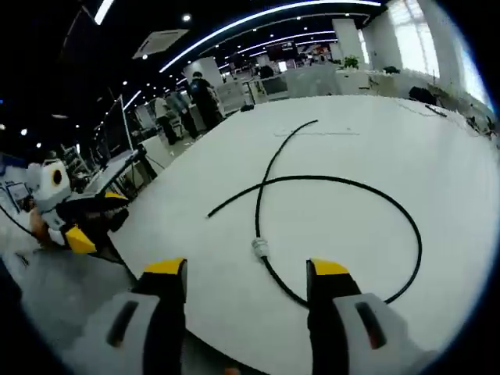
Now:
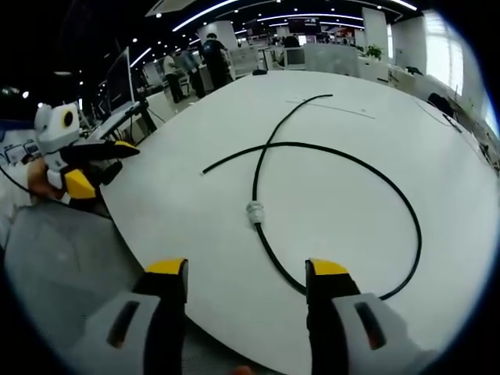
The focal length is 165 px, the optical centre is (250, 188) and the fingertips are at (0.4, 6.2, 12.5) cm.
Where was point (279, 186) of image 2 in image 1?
[280, 220]
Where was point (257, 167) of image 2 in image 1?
[257, 205]
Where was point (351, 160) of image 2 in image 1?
[347, 183]
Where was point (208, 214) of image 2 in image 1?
[215, 253]
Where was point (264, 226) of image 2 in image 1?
[270, 258]
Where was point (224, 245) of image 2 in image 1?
[233, 279]
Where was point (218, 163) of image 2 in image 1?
[221, 206]
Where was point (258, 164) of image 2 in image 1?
[257, 202]
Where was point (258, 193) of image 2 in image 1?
[260, 229]
